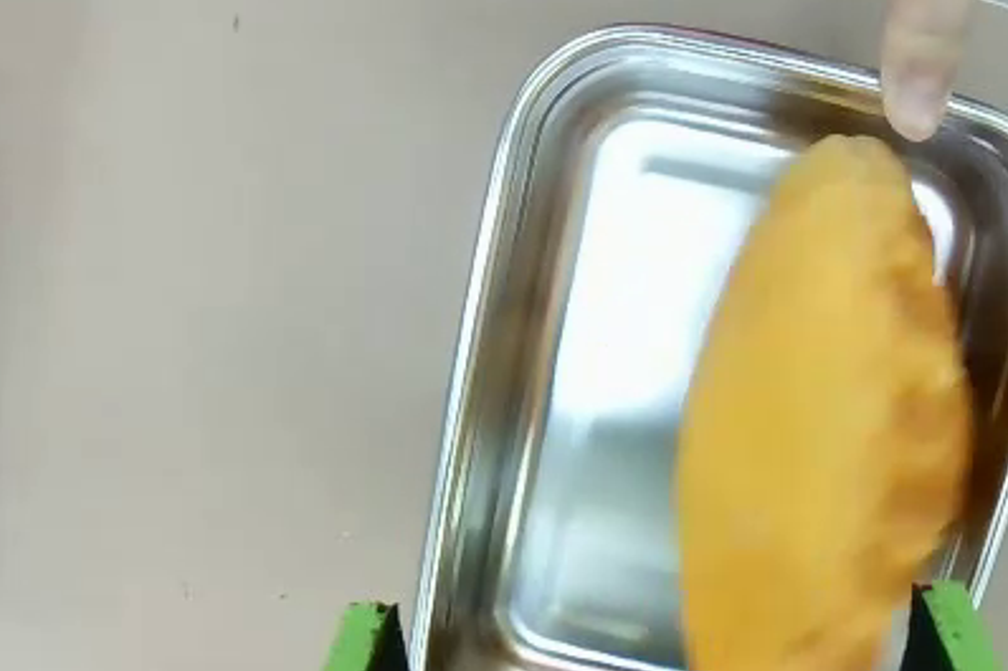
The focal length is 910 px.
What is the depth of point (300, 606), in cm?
27.1
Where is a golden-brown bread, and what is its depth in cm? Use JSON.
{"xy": [824, 449], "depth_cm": 19.0}
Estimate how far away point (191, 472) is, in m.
0.266
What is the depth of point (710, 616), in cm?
21.1
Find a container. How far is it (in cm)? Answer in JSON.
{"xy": [644, 143], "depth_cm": 23.5}
